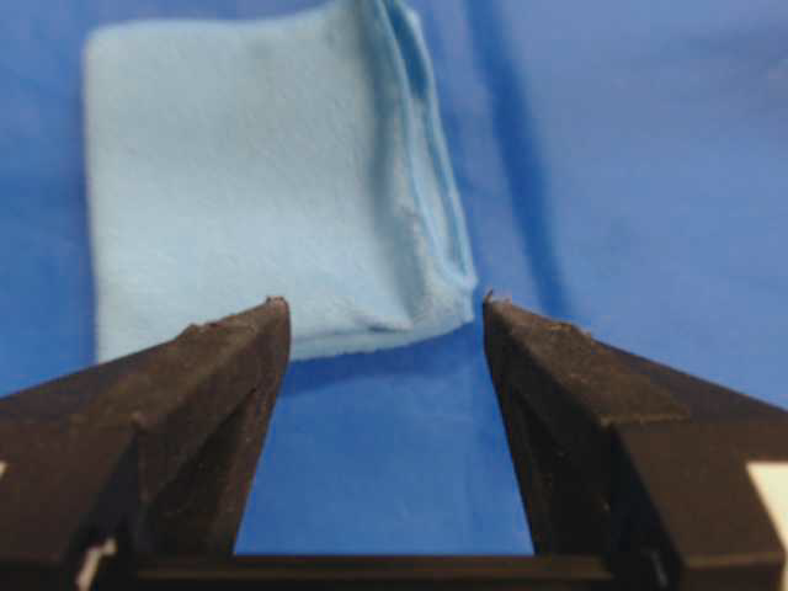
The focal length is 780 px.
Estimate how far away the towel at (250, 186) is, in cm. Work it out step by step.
Actual size ≈ 14.3 cm
Edge pixels: (89, 203), (450, 165)
Size in pixels = sqrt((450 - 89)^2 + (203 - 165)^2) = 363 px
Depth = focal length * actual size / size in pixels = 780 * 14.3 / 363 = 30.7 cm
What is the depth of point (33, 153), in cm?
33.1
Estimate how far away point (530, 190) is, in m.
0.304
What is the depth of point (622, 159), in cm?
30.4
